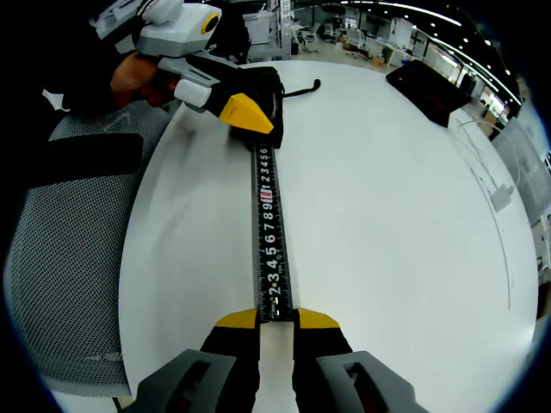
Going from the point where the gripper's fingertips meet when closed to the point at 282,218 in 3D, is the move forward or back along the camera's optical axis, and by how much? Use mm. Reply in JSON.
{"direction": "forward", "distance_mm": 24}

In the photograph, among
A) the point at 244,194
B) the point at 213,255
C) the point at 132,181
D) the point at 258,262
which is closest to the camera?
the point at 258,262

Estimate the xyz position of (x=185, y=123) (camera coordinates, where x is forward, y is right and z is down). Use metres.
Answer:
(0.233, -0.145, -0.151)

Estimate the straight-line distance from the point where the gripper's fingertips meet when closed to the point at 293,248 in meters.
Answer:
0.044

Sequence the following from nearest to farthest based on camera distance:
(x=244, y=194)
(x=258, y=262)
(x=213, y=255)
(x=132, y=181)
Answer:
(x=258, y=262) → (x=213, y=255) → (x=244, y=194) → (x=132, y=181)

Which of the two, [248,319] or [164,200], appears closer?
[248,319]

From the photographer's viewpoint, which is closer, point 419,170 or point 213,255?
point 213,255

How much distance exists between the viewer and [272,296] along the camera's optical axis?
0.358ft

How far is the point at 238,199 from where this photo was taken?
0.542ft

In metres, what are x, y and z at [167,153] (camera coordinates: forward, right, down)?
(0.205, -0.149, -0.089)

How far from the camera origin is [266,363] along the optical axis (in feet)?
0.346

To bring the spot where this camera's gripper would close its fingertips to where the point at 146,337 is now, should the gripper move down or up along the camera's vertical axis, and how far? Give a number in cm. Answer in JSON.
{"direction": "down", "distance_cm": 4.9}

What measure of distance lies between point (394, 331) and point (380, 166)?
169 mm

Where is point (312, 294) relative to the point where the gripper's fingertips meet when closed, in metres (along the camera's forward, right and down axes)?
(0.002, 0.023, -0.005)

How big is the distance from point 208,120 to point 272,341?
279 millimetres

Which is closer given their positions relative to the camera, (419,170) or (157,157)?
(419,170)

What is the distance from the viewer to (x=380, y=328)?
11.1 cm

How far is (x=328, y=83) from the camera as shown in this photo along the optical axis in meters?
0.276

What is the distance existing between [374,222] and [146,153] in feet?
1.067

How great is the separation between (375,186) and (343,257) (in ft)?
0.279

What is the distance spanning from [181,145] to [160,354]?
246 mm

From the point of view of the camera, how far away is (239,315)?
9.1 centimetres

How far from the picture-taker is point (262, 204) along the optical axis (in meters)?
0.152

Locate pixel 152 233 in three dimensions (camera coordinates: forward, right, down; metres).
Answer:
(0.154, -0.126, 0.015)

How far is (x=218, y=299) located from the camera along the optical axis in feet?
0.420

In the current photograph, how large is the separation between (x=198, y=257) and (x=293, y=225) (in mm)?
85

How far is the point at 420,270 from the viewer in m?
0.127
